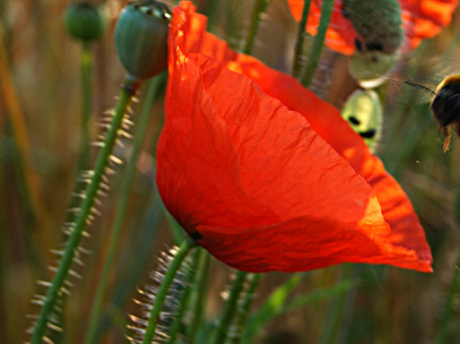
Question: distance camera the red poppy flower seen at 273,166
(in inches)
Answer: 10.5 in

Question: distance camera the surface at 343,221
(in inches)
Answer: 10.2 in

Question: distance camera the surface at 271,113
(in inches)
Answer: 10.4 in

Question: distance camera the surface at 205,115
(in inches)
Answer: 10.2 in

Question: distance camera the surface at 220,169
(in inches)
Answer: 10.5 in

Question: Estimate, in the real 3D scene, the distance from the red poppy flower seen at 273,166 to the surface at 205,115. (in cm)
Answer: 1.6 cm

